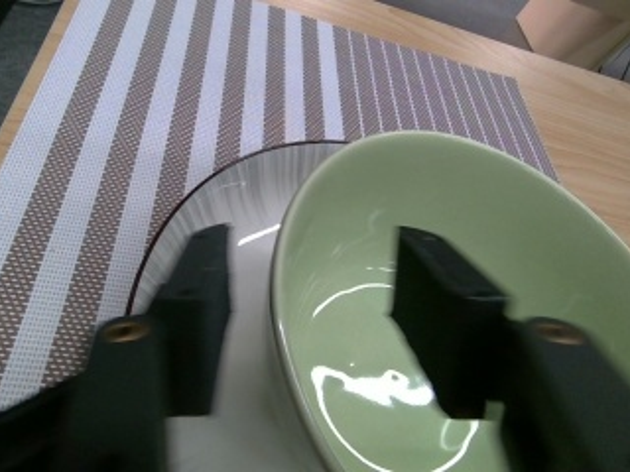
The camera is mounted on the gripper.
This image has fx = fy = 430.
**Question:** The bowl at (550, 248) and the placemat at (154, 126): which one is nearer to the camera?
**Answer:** Between the bowl at (550, 248) and the placemat at (154, 126), the one closer to the camera is the bowl.

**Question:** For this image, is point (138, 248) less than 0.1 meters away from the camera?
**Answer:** No

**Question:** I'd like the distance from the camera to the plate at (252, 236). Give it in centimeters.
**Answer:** The estimated depth of the plate at (252, 236) from the camera is 16.8 centimeters.

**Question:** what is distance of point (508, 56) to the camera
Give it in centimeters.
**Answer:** Point (508, 56) has a depth from the camera of 36.0 centimeters.

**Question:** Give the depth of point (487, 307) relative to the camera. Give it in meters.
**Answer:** From the lens, point (487, 307) is about 0.075 meters away.

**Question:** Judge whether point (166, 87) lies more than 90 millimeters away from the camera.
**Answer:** Yes

